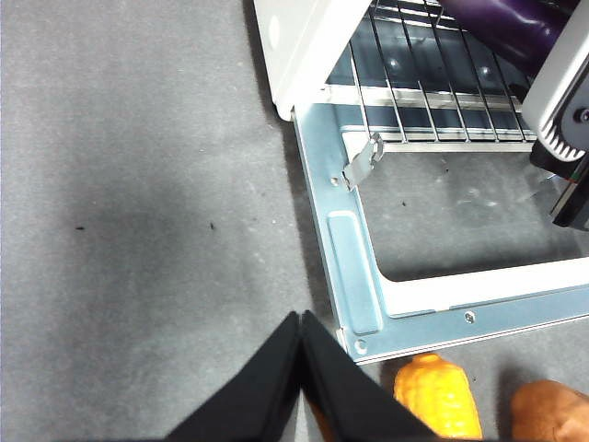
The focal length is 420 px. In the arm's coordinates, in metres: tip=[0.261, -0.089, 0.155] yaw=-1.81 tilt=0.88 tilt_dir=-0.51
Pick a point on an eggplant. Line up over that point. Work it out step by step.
Eggplant: pixel (520, 29)
Where the gripper would land: (232, 379)
Gap right in the picture ≈ 0.119 m
Gap up in the picture ≈ 0.161 m
Picture right, in the arm's axes = (cos(yaw), sin(yaw)) = (cos(-1.81), sin(-1.81)) = (-0.237, -0.972)
Picture up, in the arm's axes = (-sin(yaw), cos(yaw)) = (0.972, -0.237)
Move = gap right × picture right + gap up × picture up = 0.119 × (-0.237, -0.972) + 0.161 × (0.972, -0.237) = (0.128, -0.154) m
New position = tip + move = (0.261, -0.089) + (0.128, -0.154) = (0.389, -0.243) m
Length of the move = √(0.128² + (-0.154)²) = 0.200 m
Lined up already (within 0.02 m)? 0.200 ≥ 0.02, so no
